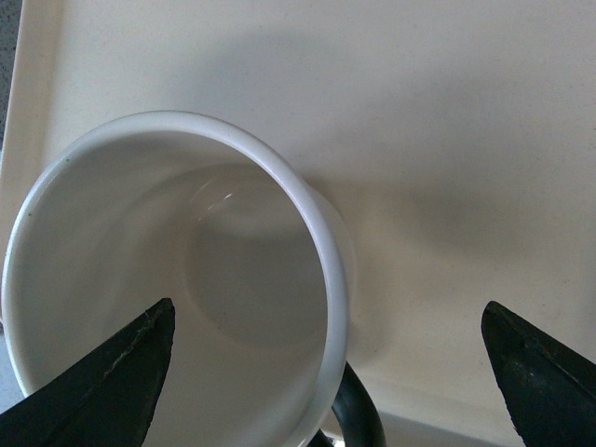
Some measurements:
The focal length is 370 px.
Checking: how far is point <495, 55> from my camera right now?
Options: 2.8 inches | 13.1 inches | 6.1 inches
6.1 inches

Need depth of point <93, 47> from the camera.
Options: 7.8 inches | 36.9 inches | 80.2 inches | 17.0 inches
7.8 inches

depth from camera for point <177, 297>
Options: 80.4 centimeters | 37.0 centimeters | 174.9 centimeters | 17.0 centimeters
17.0 centimeters

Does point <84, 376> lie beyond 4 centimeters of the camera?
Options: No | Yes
Yes

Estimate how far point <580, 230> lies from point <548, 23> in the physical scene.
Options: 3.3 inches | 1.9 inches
3.3 inches

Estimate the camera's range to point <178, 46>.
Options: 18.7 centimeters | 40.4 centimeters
18.7 centimeters

